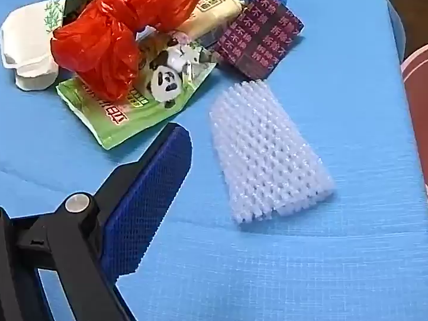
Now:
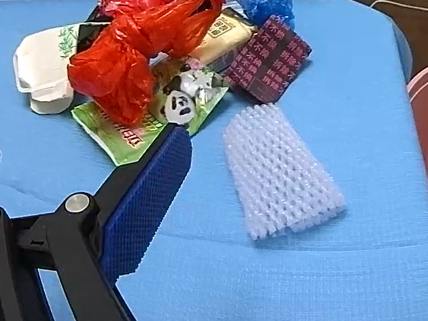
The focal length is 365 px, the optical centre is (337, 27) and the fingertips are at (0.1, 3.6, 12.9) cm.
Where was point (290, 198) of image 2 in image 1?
[278, 180]
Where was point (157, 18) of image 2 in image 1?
out of view
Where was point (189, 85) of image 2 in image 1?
[176, 60]
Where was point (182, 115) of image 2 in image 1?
[168, 91]
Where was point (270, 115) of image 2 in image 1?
[258, 92]
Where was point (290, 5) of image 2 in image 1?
out of view
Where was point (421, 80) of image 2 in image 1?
[415, 61]
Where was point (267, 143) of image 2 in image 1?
[255, 122]
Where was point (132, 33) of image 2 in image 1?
[118, 6]
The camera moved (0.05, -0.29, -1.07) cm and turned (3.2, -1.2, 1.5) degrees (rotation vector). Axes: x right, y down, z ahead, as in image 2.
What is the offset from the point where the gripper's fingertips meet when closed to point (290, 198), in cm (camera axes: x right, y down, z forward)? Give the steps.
In image 1: (278, 180)
Lens distortion: too large to triangulate
Depth ≈ 19.9 cm
Right of the camera ≈ -2.8 cm
Down from the camera ≈ 10.2 cm
Offset = (right, down, depth) − fingertips = (-2.8, 10.2, 19.9) − (0.1, 3.6, 12.9) = (-2.9, 6.6, 7.0) cm
Between the fingers? no
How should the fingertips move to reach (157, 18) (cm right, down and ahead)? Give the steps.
In image 1: out of view, so can't triangulate
Depth ≈ 26.3 cm
Right of the camera ≈ -14.2 cm
Down from the camera ≈ -0.7 cm
Offset = (right, down, depth) − fingertips = (-14.2, -0.7, 26.3) − (0.1, 3.6, 12.9) = (-14.3, -4.3, 13.4) cm
Between the fingers? no
